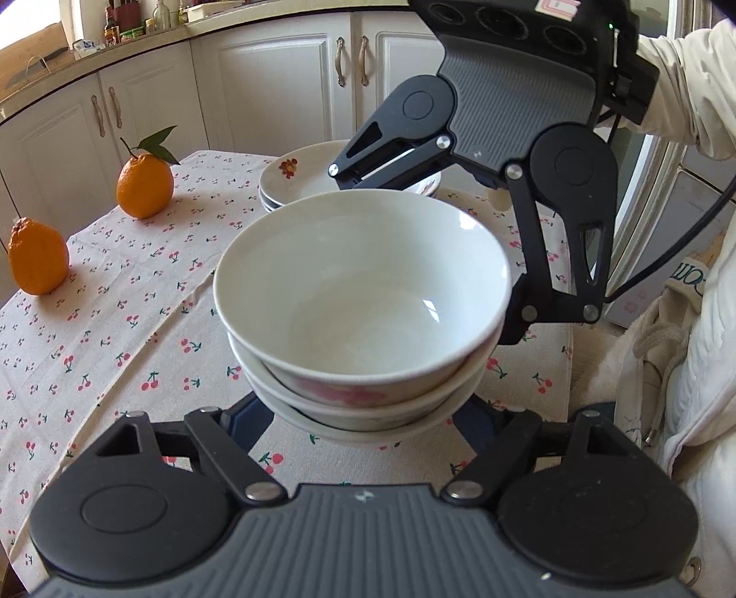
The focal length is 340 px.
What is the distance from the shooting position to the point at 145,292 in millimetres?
271

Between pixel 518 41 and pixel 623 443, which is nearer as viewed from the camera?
pixel 623 443

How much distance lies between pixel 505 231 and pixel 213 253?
0.961 ft

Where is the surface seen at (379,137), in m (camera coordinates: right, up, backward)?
(0.008, 0.097, -0.177)

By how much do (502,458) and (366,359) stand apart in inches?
3.12

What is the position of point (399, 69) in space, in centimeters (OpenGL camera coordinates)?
(8.5, 59.4, -69.7)

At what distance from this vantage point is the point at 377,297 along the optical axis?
0.528ft

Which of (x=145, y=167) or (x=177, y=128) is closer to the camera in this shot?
(x=145, y=167)

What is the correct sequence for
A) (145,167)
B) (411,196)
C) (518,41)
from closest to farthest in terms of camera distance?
1. (518,41)
2. (411,196)
3. (145,167)

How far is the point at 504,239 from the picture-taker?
318mm

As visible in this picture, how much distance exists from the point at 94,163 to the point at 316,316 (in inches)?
41.66

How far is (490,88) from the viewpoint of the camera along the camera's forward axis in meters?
0.13

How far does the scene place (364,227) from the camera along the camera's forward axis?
0.524 ft

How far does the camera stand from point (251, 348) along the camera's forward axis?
92 mm

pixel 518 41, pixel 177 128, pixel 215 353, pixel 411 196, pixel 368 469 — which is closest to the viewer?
pixel 518 41

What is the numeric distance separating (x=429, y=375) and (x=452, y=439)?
0.387ft

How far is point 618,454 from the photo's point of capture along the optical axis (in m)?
0.07

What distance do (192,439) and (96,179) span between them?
1098 millimetres

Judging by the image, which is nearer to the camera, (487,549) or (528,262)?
(487,549)

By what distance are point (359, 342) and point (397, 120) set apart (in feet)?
0.39

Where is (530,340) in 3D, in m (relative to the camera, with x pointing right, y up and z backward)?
(0.121, -0.023, -0.230)

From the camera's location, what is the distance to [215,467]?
66 mm

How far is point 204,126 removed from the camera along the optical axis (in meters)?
1.05
